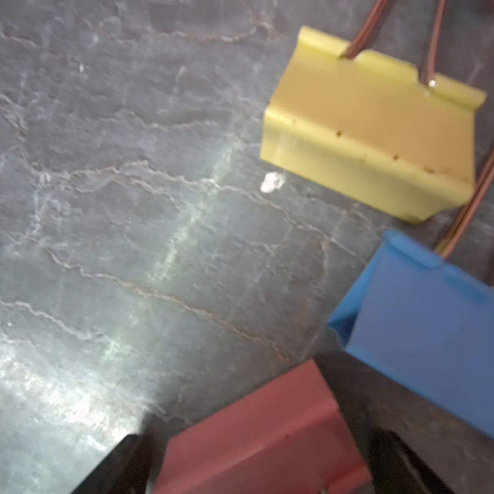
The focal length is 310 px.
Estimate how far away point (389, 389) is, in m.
0.098
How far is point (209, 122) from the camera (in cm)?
9.5
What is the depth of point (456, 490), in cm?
9.9
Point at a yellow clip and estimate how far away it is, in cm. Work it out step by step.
Pixel: (371, 133)
Edge pixels: (275, 91), (474, 167)
Span in the image = √((474 - 275)² + (167 - 91)²) = 213 px
Real span ≈ 5.1 cm
Depth = focal length × real span / span in the image = 310 × 5.1 / 213 = 7.4 cm
